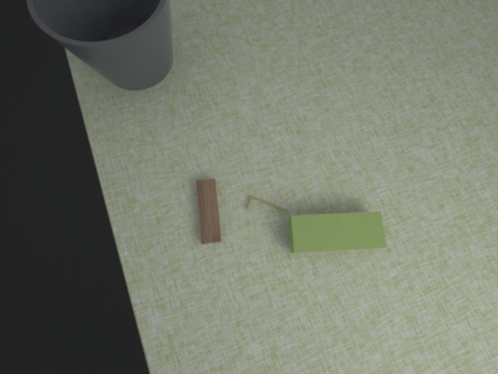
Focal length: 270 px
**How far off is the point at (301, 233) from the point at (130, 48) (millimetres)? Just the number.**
240

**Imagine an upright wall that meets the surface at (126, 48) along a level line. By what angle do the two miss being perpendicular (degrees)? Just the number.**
80

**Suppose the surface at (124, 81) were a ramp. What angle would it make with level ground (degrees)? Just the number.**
78

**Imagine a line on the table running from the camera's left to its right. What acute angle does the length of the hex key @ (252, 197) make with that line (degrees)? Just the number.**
22

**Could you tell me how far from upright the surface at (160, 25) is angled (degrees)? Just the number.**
11

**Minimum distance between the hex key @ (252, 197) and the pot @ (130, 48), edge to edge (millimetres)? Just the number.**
177

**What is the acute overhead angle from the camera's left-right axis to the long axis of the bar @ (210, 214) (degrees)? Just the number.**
83

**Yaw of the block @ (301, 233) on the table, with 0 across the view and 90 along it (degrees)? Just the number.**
3

